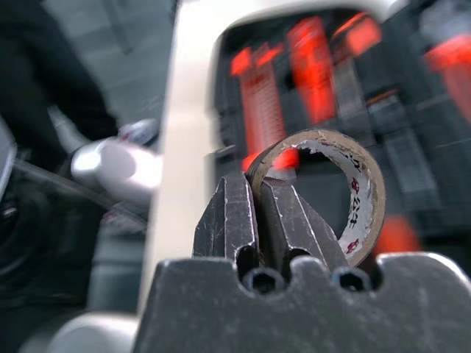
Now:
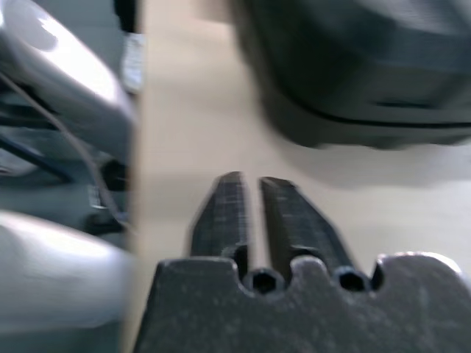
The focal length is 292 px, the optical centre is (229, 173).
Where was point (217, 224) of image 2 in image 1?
on the gripper
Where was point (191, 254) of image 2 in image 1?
on the gripper
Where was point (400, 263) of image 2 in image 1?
on the gripper
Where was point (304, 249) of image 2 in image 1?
on the gripper
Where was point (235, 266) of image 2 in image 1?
on the gripper
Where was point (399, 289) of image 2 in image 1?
on the gripper
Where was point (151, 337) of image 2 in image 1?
on the gripper
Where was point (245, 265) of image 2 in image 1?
on the gripper
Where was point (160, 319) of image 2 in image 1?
on the gripper
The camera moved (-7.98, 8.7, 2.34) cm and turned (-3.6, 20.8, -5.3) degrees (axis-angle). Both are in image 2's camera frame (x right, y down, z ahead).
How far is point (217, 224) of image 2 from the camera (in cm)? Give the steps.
In image 1: it moves with the camera, so can't triangulate
Estimated depth ≈ 7.3 cm
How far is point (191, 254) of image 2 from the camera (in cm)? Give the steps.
In image 1: it moves with the camera, so can't triangulate
Estimated depth ≈ 6.7 cm
